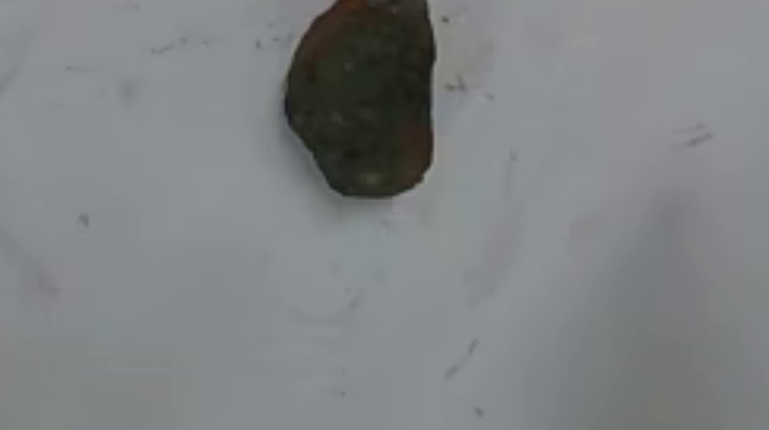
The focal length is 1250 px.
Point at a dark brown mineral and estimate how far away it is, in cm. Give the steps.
Location: (359, 83)
Endpoints: (286, 87), (431, 92)
Size in the image = √((431 - 286)² + (92 - 87)²) = 145 px
True size ≈ 1.9 cm
Distance = focal length × true size / size in the image = 1250 × 1.9 / 145 = 16.4 cm
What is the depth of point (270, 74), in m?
0.17
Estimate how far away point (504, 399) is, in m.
0.19
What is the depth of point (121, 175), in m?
0.17
